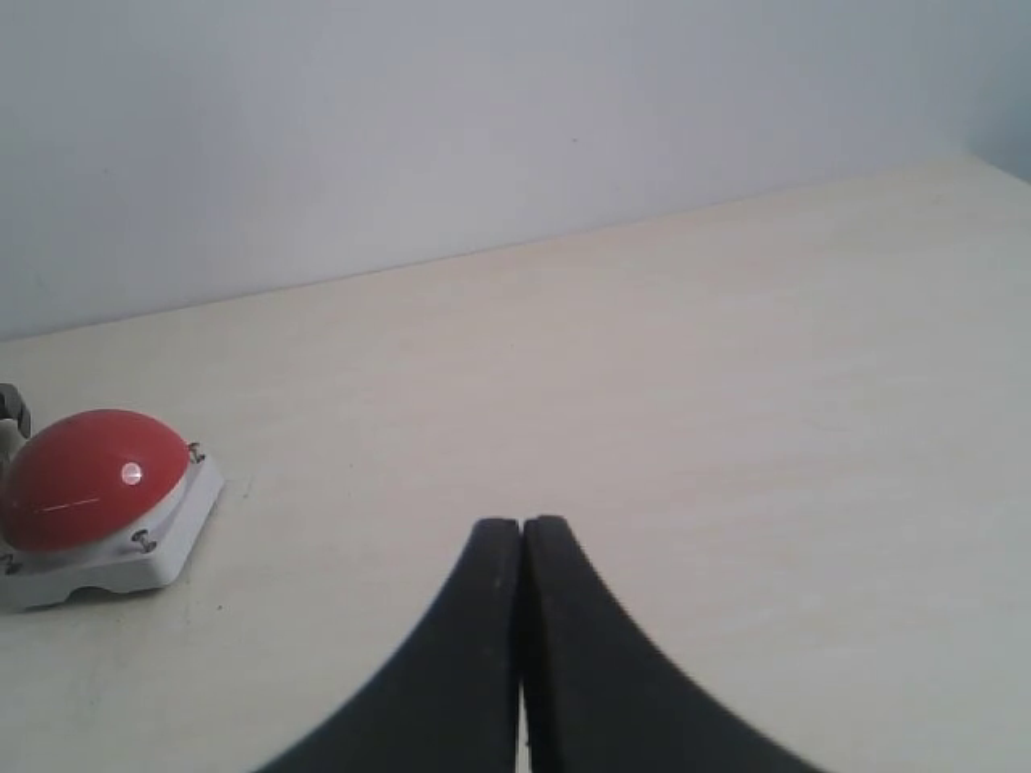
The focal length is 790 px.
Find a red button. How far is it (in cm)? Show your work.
Pixel: (91, 477)
Edges: (111, 409), (111, 591)
Apparent size = 591 - 409 = 182 px
Physical size ~ 8.9 cm
Distance = focal length * physical size / apparent size = 790 * 8.9 / 182 = 38.6 cm
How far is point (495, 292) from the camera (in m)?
0.618
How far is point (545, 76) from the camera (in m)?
0.615
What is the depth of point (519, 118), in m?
0.632
